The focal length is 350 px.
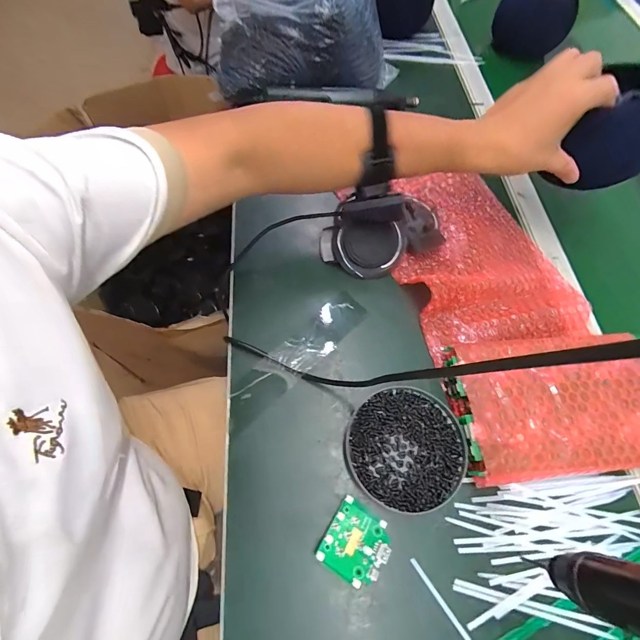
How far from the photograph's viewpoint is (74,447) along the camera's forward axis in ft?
0.779

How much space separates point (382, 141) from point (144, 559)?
446 mm

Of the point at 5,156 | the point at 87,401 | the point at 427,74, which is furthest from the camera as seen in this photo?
the point at 427,74

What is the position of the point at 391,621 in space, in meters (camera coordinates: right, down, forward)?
(0.060, 0.253, 0.293)

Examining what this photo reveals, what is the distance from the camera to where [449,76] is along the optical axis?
62.9 centimetres

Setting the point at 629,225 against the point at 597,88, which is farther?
the point at 629,225

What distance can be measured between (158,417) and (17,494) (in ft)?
1.230

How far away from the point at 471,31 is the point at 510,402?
2.235 feet

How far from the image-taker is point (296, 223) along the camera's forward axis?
41.8 centimetres

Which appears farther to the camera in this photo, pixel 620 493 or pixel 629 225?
pixel 629 225

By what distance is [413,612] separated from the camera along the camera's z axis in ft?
0.971

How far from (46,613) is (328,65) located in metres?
0.652

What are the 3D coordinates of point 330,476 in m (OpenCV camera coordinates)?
(0.010, 0.152, 0.337)

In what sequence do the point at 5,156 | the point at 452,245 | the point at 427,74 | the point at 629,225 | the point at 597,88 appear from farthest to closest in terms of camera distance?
the point at 427,74, the point at 629,225, the point at 452,245, the point at 597,88, the point at 5,156

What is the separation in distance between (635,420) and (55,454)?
1.593ft

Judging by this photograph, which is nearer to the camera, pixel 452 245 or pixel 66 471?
pixel 66 471

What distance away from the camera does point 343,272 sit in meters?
0.445

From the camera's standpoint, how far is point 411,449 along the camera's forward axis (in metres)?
0.338

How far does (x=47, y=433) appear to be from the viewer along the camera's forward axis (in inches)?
8.63

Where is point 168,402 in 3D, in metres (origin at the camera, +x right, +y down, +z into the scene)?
(-0.246, 0.133, 0.564)

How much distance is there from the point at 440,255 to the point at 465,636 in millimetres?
381

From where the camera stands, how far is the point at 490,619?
0.293 m

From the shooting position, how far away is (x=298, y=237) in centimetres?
43.3
